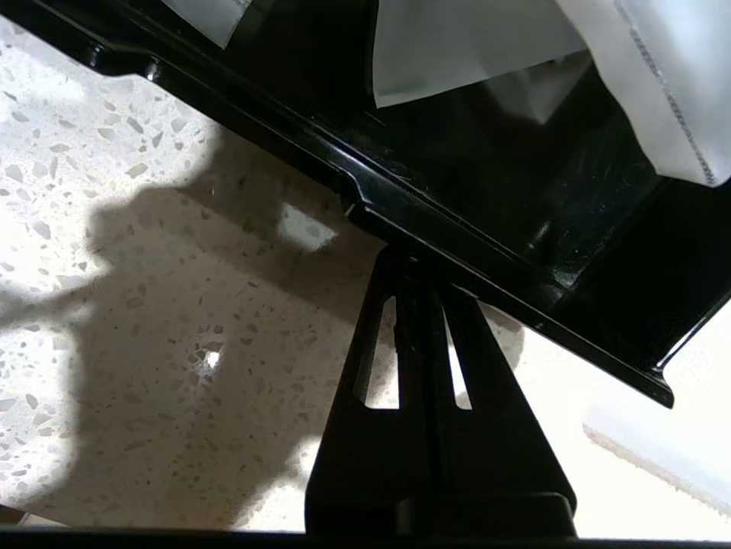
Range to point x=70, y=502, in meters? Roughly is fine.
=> Approximately 0.18 m.
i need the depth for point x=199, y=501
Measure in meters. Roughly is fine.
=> Its depth is about 0.18 m.
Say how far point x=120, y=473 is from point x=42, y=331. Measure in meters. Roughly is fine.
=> About 0.06 m.
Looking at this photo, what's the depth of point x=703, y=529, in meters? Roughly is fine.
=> I'd estimate 0.21 m.
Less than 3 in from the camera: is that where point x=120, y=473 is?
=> no
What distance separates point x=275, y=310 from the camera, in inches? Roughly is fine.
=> 6 in from the camera.
